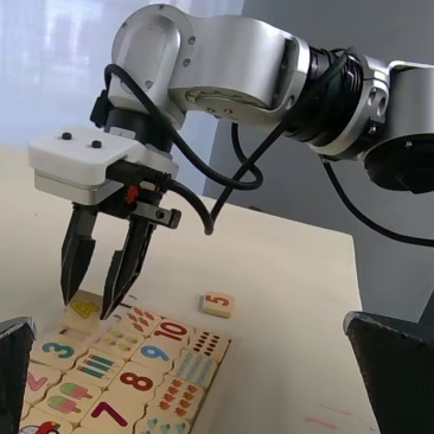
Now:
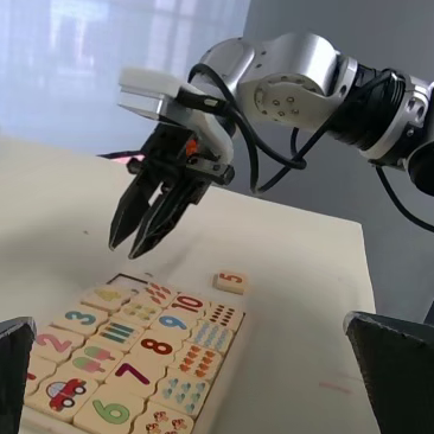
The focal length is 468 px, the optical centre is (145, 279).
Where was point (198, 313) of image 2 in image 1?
[182, 342]
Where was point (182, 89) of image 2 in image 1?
moved
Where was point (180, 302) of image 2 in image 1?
[164, 330]
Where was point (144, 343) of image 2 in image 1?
[123, 378]
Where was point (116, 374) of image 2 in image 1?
[93, 414]
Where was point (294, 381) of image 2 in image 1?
[279, 416]
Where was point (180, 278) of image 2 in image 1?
[165, 301]
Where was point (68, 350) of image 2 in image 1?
[43, 388]
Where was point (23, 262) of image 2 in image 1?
[2, 286]
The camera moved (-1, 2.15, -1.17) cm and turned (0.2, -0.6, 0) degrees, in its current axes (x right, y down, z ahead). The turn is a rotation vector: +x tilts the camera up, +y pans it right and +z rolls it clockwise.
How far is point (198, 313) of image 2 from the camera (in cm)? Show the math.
Match in image 1: (182, 342)
Lens distortion: small
Corrected for the turn = (182, 342) rotated by (-0.2, 0.6, 0) degrees = (187, 344)
Disparity in y = 344 - 313 = 31 px
Pixels from centre = 344 - 279 = 65 px
Depth = (focal length · move down - pixels from centre · move ahead) / disparity = (468 · 2.15 - 65 · (-1.17)) / 31 = (1006.2 - (-76.05)) / 31 = 1082.25 / 31 = 34.9 cm
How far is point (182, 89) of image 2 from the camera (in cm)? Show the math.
Match in image 1: it moved, so can't triangulate
Depth by eye ≈ 31.7 cm
